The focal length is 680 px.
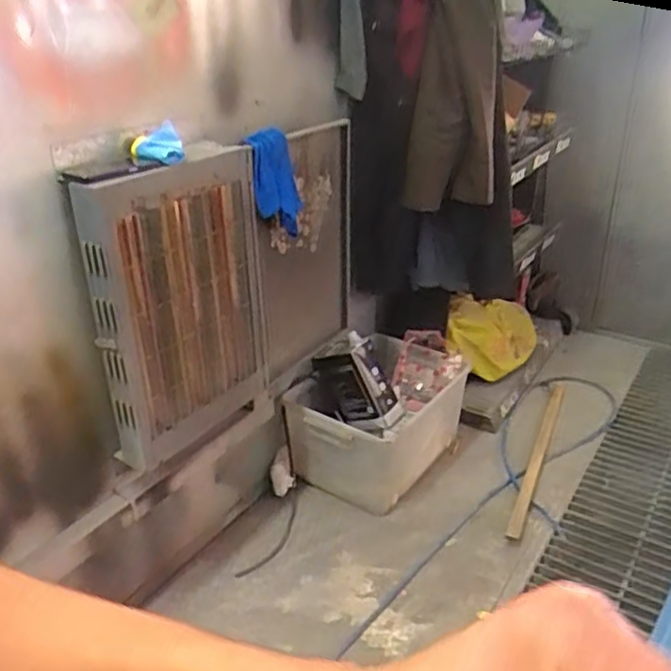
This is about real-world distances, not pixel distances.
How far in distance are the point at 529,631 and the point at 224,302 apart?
4.539 ft

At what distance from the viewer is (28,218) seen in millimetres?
1165

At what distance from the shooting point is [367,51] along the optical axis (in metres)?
1.913

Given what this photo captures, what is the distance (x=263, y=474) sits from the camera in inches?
85.47

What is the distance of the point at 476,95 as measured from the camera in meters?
1.763

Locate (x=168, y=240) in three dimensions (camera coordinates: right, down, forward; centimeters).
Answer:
(-33.1, -18.7, 135.3)

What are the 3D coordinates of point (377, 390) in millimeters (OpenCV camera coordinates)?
(130, 171, 2117)

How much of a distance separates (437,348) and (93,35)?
55.66 inches

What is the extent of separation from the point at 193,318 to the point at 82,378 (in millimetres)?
257

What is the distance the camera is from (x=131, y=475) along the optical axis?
152.3 centimetres

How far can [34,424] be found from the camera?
4.150 feet

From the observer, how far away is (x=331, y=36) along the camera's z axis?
1.887 m

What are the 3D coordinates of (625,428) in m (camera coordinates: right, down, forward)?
(1.091, 0.350, 2.575)

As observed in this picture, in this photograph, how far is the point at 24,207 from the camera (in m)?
1.155

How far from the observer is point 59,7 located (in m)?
1.098

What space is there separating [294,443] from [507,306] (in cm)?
109.6

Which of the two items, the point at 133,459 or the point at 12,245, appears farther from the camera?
the point at 133,459

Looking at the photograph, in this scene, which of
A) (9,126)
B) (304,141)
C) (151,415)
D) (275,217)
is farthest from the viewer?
(304,141)

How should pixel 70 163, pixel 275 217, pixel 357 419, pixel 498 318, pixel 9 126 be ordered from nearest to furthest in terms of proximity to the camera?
pixel 9 126 → pixel 70 163 → pixel 275 217 → pixel 357 419 → pixel 498 318

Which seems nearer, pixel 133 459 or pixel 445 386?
pixel 133 459

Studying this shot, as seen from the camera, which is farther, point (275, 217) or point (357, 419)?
point (357, 419)

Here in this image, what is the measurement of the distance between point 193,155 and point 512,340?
153.2cm
